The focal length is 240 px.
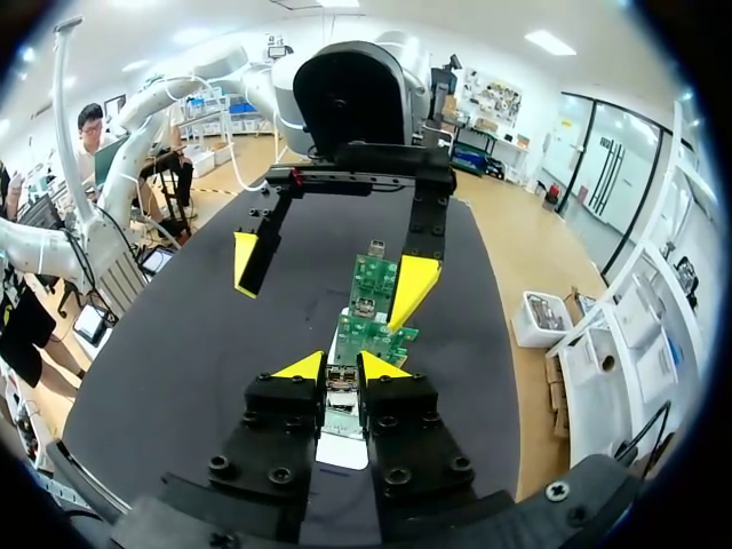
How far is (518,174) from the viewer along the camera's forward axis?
3.14 m

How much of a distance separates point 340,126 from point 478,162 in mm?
3917

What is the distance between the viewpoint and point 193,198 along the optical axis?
2.07 meters

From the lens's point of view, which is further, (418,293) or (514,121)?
(514,121)

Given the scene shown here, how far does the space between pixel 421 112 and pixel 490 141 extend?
398.6 cm

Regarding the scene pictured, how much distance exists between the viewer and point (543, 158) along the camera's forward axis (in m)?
2.92

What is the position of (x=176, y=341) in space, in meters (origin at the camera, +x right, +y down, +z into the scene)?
(-0.267, 0.116, 0.287)

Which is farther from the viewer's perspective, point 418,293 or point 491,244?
point 491,244

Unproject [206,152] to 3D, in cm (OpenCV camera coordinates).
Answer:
(-195.1, -154.0, 258.6)

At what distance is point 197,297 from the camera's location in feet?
1.16

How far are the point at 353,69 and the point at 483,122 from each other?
416.2cm

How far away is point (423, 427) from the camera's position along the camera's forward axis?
0.06m

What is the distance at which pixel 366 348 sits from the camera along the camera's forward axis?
210 millimetres

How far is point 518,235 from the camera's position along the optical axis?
202.6 cm

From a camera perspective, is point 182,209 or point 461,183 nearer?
point 182,209

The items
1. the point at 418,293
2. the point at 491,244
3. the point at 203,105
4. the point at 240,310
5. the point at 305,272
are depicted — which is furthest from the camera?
the point at 203,105

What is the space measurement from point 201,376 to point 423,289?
0.31 meters

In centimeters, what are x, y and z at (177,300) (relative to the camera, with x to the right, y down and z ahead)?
(-30.2, 6.0, 34.2)

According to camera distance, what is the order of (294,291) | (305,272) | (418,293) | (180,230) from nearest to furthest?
1. (418,293)
2. (294,291)
3. (305,272)
4. (180,230)

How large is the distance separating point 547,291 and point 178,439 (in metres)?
2.23

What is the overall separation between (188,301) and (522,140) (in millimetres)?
4622

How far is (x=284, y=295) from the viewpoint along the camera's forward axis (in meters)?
0.38

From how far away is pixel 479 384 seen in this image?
0.937 feet
